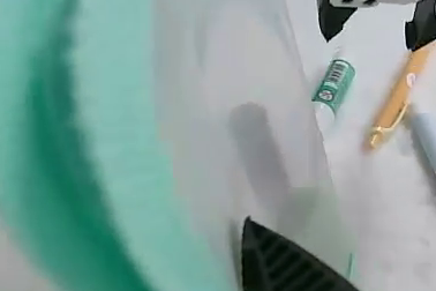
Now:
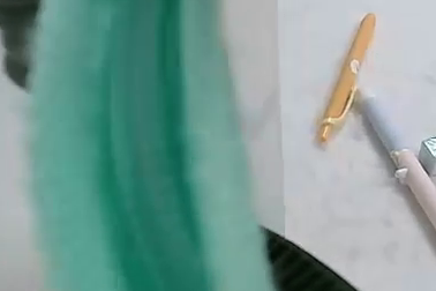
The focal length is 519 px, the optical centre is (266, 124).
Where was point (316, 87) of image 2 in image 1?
[369, 94]
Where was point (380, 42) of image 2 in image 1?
out of view
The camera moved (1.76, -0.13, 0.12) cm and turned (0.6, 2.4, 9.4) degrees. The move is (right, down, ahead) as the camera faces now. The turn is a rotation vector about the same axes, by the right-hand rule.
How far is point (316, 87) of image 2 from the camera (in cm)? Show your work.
In image 1: (369, 94)
Lens distortion: small
With the camera's turn undone = (369, 94) rotated by (-0.6, -2.4, -9.4) degrees = (341, 85)
Parallax in x = 341 - 316 = 25 px
Pixels from centre = 341 - 266 = 75 px
Depth = (focal length · move right - pixels from centre · move ahead) / parallax = (519 · 1.76 - 75 · 0.12) / 25 = (913.44 - 9) / 25 = 904.44 / 25 = 36.2 cm
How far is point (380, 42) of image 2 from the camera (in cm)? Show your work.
In image 1: out of view, so can't triangulate
Depth by eye ≈ 40.1 cm
